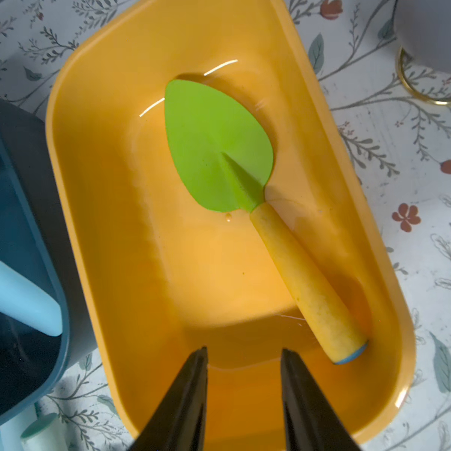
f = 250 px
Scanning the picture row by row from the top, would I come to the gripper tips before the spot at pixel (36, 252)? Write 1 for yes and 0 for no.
0
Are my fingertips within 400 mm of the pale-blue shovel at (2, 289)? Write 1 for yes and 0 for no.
1
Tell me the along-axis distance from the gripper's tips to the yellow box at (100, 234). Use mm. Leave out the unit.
87
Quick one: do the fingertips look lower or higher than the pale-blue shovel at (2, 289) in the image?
lower
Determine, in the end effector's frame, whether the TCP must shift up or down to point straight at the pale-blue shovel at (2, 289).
down
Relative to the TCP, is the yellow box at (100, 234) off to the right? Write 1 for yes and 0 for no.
0
